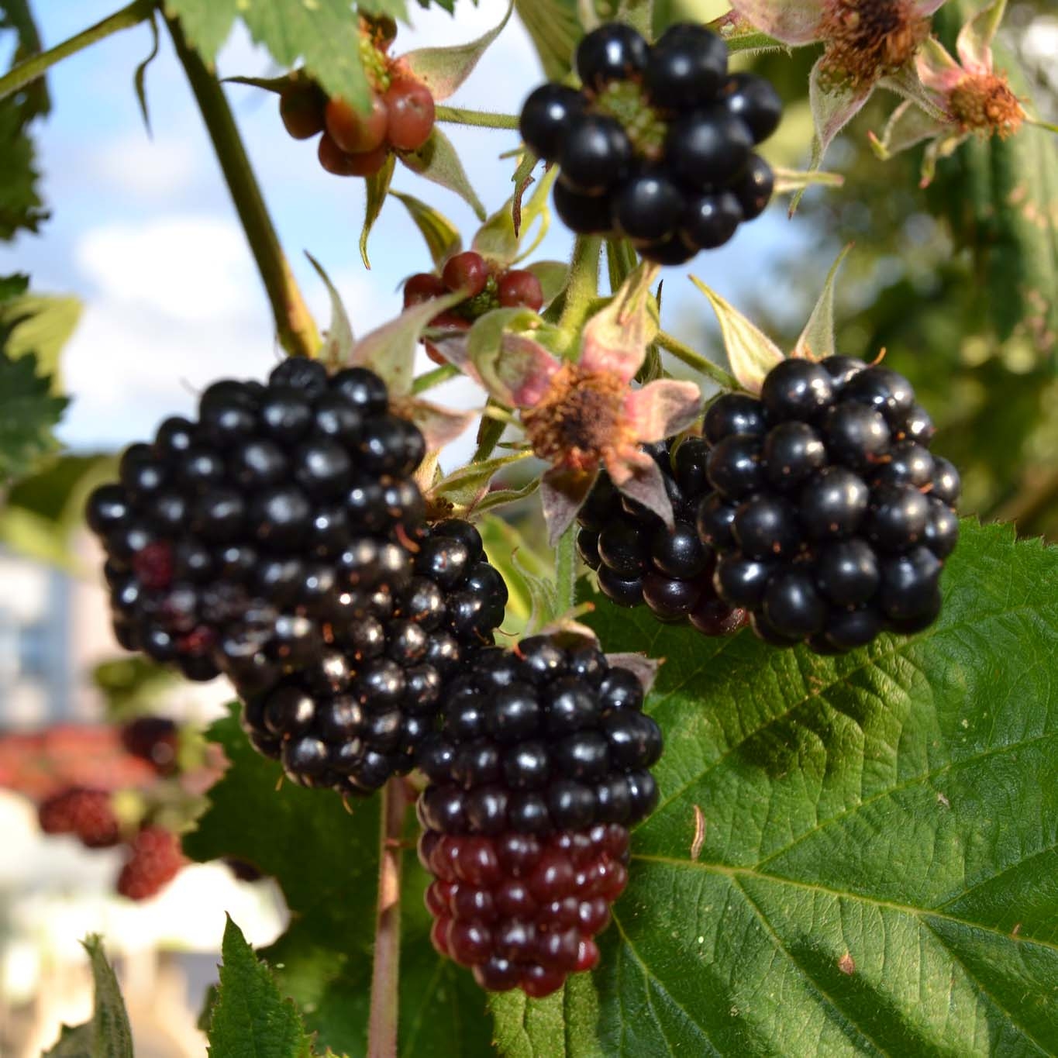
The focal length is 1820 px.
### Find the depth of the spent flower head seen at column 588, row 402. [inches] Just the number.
6.0

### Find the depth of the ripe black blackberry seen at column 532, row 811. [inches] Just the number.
5.6

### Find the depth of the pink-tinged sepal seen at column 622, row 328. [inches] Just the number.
6.1

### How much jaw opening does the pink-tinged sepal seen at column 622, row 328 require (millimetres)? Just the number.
5

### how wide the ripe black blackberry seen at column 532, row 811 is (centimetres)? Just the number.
1.7

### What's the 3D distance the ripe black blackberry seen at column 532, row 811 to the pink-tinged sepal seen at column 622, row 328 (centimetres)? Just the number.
4.1

